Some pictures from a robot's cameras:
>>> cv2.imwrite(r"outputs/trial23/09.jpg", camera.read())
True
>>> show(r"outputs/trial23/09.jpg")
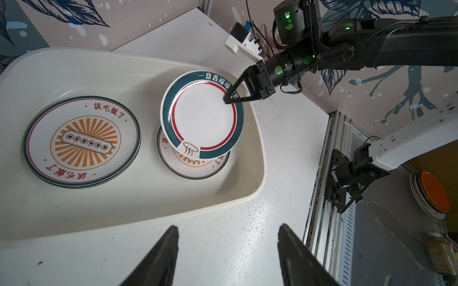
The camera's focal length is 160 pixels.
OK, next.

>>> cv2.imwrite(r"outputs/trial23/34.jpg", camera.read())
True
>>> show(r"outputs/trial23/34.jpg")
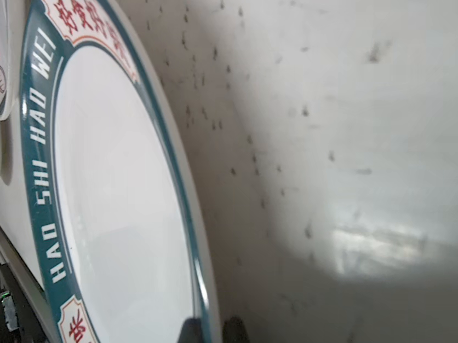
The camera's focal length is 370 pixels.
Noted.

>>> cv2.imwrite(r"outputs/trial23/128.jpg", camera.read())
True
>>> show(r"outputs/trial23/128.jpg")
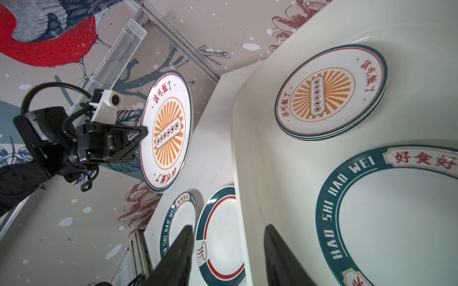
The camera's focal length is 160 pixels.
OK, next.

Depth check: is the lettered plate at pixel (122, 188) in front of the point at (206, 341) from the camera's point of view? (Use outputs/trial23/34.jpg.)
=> no
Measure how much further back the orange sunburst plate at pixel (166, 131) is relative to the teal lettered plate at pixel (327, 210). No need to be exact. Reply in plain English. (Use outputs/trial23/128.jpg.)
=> Measured from the camera, the orange sunburst plate at pixel (166, 131) sits behind the teal lettered plate at pixel (327, 210) by 54 mm.
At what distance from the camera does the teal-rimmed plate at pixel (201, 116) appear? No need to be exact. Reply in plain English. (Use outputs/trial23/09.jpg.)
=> The camera is separated from the teal-rimmed plate at pixel (201, 116) by 355 mm.
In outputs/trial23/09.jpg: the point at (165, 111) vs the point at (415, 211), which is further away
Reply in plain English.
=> Measured from the camera, the farther of the point at (165, 111) and the point at (415, 211) is the point at (415, 211).
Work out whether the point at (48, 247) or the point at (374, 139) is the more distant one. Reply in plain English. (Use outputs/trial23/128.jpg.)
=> Of the two, the point at (48, 247) and the point at (374, 139), the farther is the point at (48, 247).
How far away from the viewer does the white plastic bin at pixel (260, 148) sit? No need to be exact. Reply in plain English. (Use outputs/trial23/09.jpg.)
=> The white plastic bin at pixel (260, 148) is at a depth of 384 mm.
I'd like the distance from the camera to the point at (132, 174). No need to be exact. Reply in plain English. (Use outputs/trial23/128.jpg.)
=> The point at (132, 174) has a depth from the camera of 646 mm.
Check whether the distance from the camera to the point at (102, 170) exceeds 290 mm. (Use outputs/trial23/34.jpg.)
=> no
